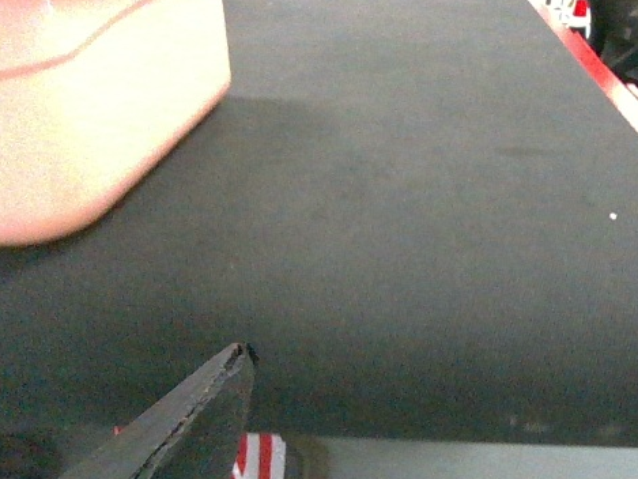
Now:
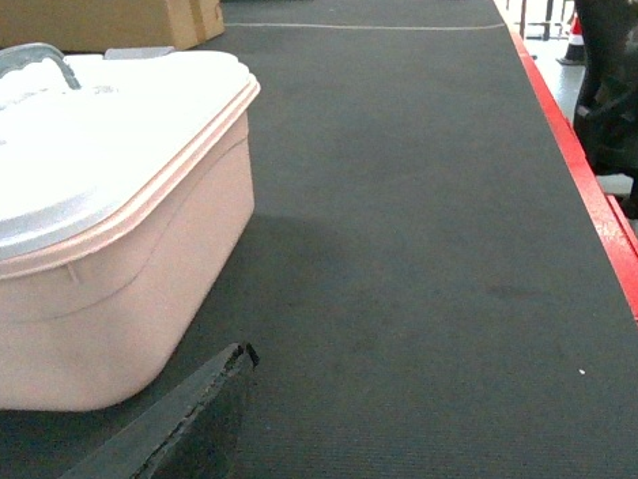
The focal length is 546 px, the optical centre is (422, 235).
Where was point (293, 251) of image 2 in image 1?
[273, 123]
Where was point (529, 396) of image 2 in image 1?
[552, 236]
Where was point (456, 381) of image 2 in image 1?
[462, 224]
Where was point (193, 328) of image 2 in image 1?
[151, 180]
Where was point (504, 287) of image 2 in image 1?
[515, 150]
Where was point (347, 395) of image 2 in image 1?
[330, 235]
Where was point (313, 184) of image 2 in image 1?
[300, 77]
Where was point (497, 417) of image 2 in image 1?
[513, 254]
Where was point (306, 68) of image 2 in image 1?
[297, 0]
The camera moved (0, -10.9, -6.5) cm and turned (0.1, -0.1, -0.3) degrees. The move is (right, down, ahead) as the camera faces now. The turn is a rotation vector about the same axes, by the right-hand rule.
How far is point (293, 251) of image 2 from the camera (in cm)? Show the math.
In image 1: (273, 123)
Lens distortion: small
With the camera's turn undone = (273, 123) rotated by (-0.1, 0.1, 0.3) degrees = (275, 123)
Parallax in y = 123 - 251 = -128 px
Pixels from centre = 123 - 235 = -112 px
Depth = (focal length × move down - pixels from centre × move ahead) / parallax = (546 × (-10.9) - (-112) × (-6.5)) / (-128) = (-5951.4 - 728) / (-128) = -6679.4 / (-128) = 52.2 cm
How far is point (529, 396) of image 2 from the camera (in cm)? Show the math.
In image 1: (552, 236)
Lens distortion: small
With the camera's turn undone = (552, 236) rotated by (-0.1, 0.1, 0.3) degrees = (553, 238)
Parallax in y = 238 - 396 = -158 px
Pixels from centre = 238 - 235 = 3 px
Depth = (focal length × move down - pixels from centre × move ahead) / parallax = (546 × (-10.9) - 3 × (-6.5)) / (-158) = (-5951.4 - (-19.5)) / (-158) = -5931.9 / (-158) = 37.5 cm
